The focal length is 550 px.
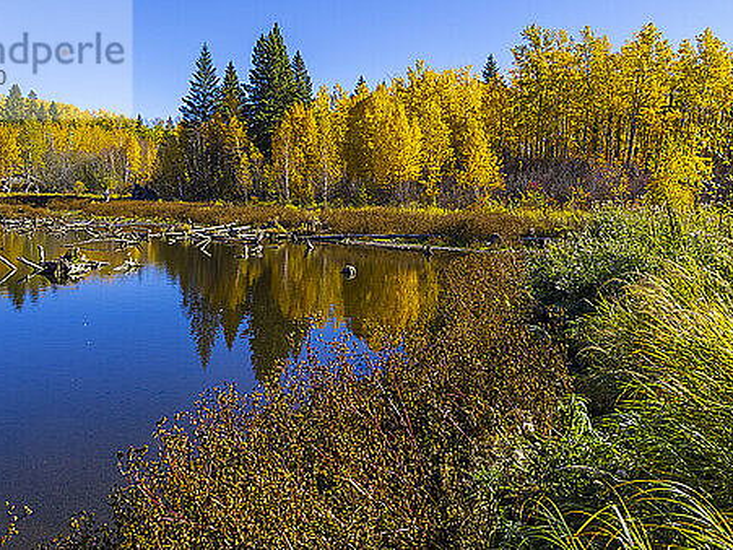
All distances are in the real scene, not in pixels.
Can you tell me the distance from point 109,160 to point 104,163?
3076 millimetres

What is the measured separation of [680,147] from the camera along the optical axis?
14776 mm

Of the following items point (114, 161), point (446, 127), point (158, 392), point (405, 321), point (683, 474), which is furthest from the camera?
point (114, 161)

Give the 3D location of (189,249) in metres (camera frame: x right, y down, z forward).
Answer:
(-7.75, -1.11, 24.13)

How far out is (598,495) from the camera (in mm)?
2739

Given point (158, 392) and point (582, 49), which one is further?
point (582, 49)

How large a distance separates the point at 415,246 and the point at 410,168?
12.6 meters

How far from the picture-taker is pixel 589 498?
2907mm

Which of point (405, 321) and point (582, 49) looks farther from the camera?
point (582, 49)

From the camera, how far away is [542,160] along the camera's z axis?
38551 millimetres

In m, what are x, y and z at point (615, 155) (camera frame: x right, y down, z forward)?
(17.96, -8.63, 39.33)

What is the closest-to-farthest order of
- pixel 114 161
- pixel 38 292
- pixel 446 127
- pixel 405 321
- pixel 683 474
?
1. pixel 683 474
2. pixel 405 321
3. pixel 38 292
4. pixel 446 127
5. pixel 114 161

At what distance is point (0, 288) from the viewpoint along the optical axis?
14384 millimetres

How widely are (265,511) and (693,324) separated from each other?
2.75 metres

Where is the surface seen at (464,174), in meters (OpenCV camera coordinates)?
(5.87, -6.02, 32.94)

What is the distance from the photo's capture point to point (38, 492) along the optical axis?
510 cm

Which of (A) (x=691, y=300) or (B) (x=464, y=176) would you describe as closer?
(A) (x=691, y=300)

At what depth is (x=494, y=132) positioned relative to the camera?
145ft

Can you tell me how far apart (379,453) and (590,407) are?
96.7 inches

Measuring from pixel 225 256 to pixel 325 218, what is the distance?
9551mm

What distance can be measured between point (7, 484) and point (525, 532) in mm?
4881

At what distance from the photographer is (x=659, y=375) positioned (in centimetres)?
352

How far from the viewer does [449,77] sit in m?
42.1
